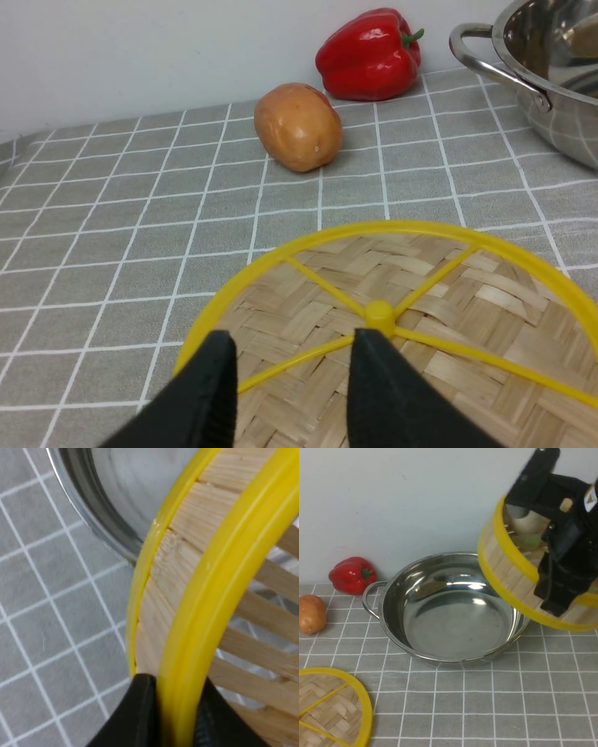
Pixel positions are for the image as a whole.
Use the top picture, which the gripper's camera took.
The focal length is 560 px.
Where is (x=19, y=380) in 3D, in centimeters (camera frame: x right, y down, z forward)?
(-15.8, 8.9, 31.3)

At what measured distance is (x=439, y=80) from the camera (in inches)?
20.25

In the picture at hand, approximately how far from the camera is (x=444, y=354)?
0.273 meters

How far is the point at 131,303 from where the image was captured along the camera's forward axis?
1.147ft

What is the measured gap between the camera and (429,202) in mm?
383

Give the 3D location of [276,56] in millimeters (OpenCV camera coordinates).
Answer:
(-21, -157, 525)

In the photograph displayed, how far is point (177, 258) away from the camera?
1.235 feet

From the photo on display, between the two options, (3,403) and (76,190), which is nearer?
(3,403)

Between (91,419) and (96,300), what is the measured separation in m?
0.089

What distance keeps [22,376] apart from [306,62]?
359 mm

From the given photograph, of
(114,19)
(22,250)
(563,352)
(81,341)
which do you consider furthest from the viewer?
(114,19)

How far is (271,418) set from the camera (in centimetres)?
26.0

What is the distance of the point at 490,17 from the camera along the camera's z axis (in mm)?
505

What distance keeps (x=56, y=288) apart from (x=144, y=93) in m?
0.249

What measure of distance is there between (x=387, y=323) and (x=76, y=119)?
0.426 m

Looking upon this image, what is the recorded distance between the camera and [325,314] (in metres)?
0.304

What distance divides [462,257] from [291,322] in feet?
0.342

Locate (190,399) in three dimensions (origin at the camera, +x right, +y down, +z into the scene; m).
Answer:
(-0.016, 0.027, 0.085)

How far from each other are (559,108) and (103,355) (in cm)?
31.3

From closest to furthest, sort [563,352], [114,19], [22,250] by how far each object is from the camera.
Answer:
[563,352], [22,250], [114,19]

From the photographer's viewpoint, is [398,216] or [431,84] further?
[431,84]

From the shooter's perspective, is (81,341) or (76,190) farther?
(76,190)

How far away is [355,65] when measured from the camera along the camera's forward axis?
482mm
